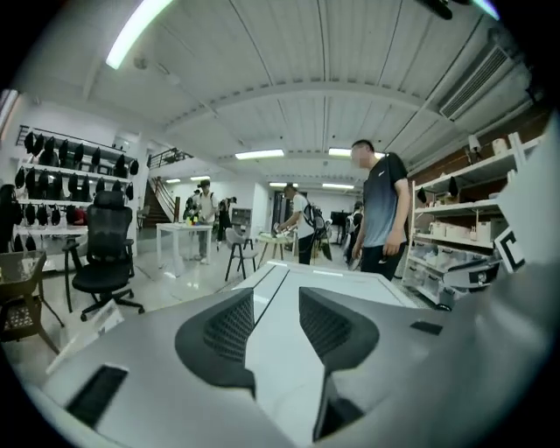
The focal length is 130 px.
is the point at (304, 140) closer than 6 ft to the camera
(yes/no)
no

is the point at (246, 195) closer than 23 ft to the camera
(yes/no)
yes

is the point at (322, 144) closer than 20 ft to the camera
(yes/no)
yes

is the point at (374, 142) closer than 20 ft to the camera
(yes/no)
yes

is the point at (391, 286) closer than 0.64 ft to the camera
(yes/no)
no

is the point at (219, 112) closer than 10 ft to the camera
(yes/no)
yes

